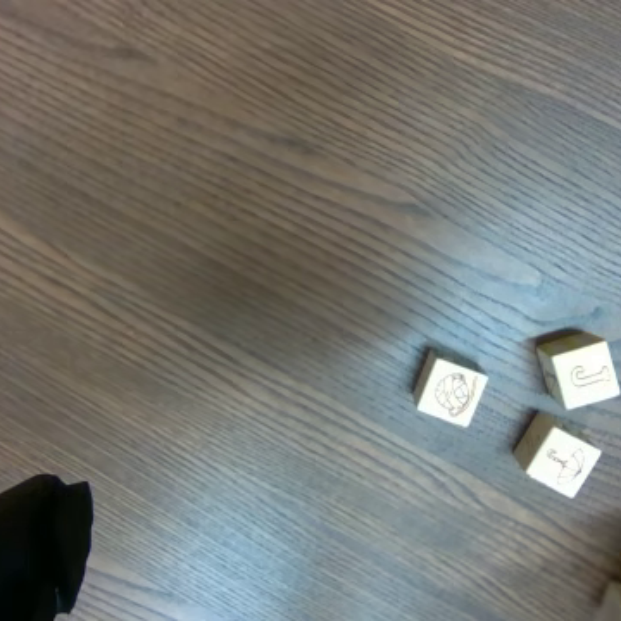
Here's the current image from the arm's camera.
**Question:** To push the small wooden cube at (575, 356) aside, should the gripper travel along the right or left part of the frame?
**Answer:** right

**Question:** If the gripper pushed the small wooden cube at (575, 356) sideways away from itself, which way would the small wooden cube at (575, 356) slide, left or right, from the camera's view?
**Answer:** right

